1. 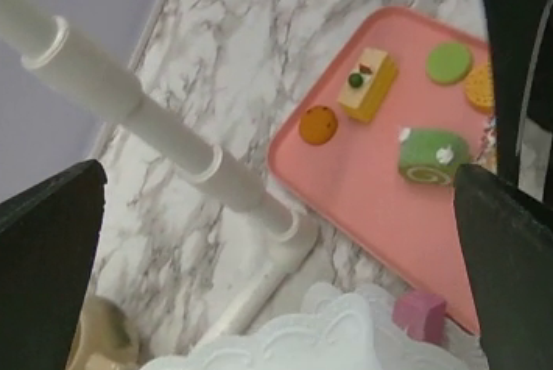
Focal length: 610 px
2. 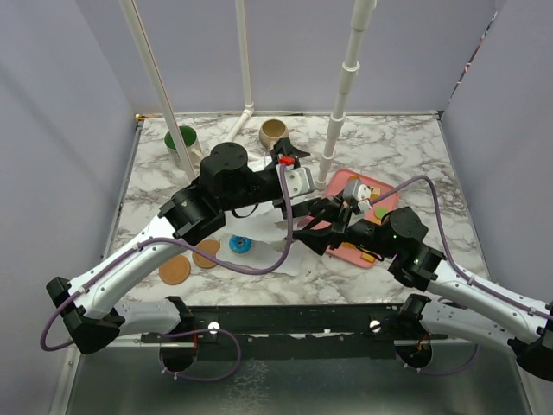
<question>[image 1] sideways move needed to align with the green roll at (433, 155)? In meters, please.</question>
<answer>Right 0.111 m.</answer>
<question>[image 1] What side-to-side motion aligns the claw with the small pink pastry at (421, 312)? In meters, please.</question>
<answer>Right 0.089 m.</answer>
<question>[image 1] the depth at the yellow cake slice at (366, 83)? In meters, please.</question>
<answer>0.579 m.</answer>
